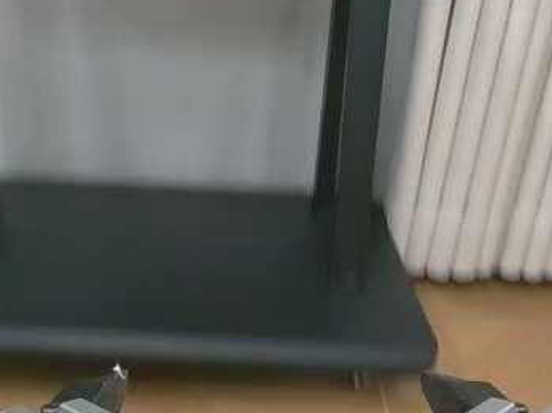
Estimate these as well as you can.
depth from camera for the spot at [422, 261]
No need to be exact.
Approx. 91 centimetres

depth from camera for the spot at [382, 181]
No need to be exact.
Approx. 99 centimetres

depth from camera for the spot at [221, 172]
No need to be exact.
Approx. 102 centimetres

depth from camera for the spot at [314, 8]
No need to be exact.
Approx. 92 centimetres

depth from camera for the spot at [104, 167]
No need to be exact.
Approx. 102 centimetres

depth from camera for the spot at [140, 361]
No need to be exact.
Approx. 63 centimetres

